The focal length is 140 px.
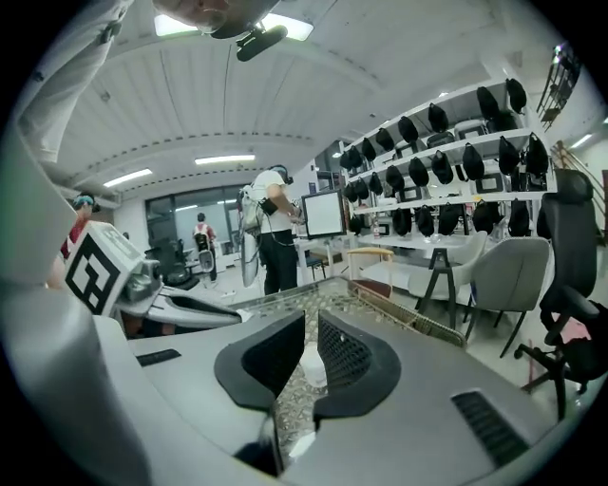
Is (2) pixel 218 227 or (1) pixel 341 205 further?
(2) pixel 218 227

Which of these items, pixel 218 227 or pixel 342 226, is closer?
pixel 342 226

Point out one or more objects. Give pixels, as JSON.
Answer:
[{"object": "container", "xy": [313, 365]}]

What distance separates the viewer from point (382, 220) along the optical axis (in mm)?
1602

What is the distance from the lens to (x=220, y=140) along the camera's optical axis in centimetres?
206.7

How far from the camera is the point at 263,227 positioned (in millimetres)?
1104

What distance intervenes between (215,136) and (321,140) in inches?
85.83

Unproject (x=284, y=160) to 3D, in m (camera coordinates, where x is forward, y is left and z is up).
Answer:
(3.676, 0.690, 2.305)

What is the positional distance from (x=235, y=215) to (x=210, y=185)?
3.967ft

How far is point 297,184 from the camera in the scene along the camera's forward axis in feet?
15.19

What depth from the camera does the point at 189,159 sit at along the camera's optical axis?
2467 mm

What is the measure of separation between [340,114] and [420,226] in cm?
234.7

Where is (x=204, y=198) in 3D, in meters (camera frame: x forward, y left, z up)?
(3.775, 3.221, 1.372)

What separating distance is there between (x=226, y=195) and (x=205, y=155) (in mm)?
1622

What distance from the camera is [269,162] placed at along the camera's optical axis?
3654 mm

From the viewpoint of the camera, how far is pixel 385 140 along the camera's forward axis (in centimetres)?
108.5

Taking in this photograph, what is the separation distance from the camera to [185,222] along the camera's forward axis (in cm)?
357.2

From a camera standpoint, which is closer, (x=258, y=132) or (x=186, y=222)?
(x=258, y=132)
